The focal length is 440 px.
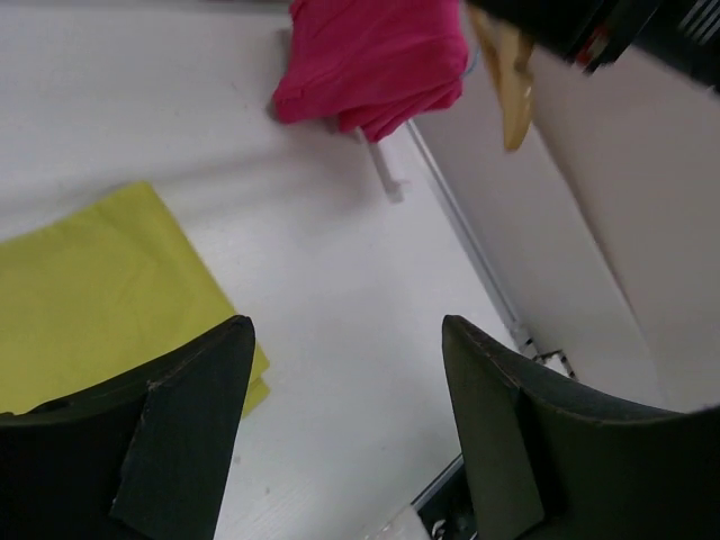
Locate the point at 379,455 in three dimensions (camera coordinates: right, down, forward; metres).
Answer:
(0.020, 0.216, 0.529)

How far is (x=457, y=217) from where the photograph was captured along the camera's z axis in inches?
29.97

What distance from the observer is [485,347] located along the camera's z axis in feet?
0.358

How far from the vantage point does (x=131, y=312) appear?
16.49 inches

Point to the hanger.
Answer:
(515,95)

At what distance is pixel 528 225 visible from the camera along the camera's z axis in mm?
749

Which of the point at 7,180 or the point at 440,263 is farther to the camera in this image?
the point at 440,263

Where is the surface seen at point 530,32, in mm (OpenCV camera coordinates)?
(93, -136, 243)

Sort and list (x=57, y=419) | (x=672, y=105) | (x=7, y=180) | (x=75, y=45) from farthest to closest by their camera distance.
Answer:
(x=672, y=105)
(x=75, y=45)
(x=7, y=180)
(x=57, y=419)

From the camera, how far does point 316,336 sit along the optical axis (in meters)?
0.534

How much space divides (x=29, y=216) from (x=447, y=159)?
0.623m

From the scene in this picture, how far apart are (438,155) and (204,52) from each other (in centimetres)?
42.0

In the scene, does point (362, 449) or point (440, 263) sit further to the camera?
point (440, 263)

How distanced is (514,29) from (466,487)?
0.531 m

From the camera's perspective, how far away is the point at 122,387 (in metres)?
0.085

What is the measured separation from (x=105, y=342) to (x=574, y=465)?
0.434m

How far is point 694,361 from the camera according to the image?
25.76 inches

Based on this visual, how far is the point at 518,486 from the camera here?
0.078m
